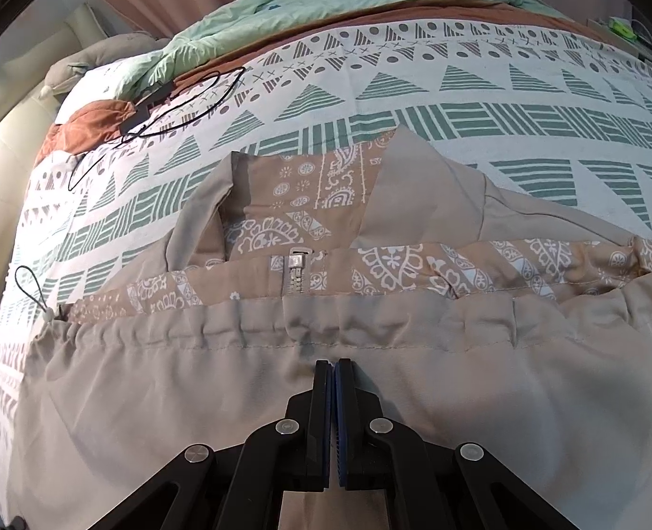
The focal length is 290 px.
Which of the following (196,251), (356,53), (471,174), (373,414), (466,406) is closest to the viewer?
(373,414)

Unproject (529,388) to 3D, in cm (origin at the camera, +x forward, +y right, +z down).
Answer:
(9.5, 8.8, 5.1)

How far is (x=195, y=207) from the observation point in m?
0.188

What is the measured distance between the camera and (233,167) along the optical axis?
19.9cm

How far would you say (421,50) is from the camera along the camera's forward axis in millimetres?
287

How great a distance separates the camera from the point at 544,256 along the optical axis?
123 millimetres

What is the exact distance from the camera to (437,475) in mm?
56

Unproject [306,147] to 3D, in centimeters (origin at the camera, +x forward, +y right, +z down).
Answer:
(22.2, -1.6, -9.4)

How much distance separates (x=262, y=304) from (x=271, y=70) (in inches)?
14.56

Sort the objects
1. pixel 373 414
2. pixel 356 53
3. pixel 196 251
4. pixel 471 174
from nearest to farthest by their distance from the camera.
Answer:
1. pixel 373 414
2. pixel 471 174
3. pixel 196 251
4. pixel 356 53

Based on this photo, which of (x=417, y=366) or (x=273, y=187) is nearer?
(x=417, y=366)

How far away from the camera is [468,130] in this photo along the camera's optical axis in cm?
18.9

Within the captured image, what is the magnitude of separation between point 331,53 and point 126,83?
661 mm

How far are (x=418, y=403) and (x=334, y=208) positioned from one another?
0.117 metres

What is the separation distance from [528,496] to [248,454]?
0.071 metres

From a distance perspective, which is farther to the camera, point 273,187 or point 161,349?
point 273,187

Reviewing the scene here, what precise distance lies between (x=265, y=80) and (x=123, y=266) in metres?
0.294

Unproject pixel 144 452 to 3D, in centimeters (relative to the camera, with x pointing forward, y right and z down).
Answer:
(12.0, -10.8, 10.6)

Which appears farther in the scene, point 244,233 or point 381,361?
point 244,233

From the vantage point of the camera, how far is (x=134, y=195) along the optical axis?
0.298 meters

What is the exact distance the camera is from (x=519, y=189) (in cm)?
15.1

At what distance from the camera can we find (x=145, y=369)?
0.499 ft

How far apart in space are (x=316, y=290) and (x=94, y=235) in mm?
348
